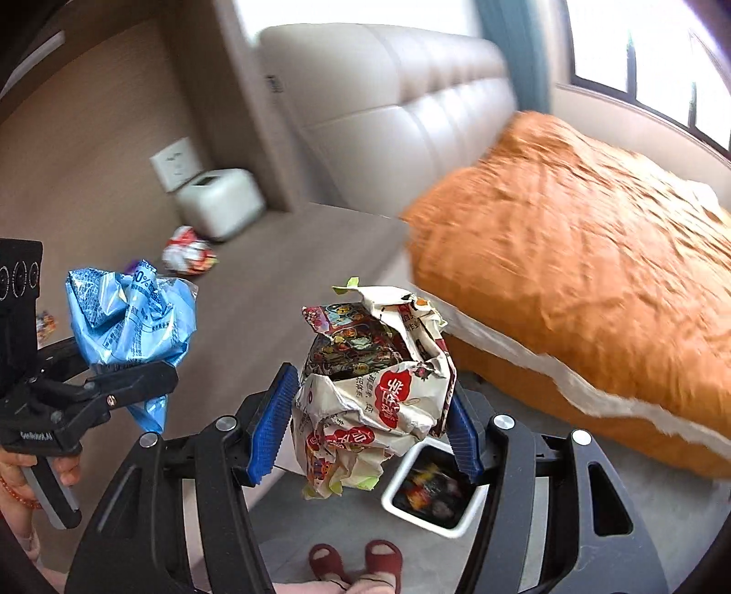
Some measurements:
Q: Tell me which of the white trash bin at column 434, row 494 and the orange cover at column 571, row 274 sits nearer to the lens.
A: The orange cover
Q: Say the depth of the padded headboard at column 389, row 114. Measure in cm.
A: 56.1cm
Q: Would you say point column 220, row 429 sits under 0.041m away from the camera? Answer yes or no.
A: No
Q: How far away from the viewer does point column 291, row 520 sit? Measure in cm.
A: 73.9cm
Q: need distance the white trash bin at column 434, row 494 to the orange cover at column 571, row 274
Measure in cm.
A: 74.0cm
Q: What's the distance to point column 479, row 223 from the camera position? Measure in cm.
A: 71.8cm
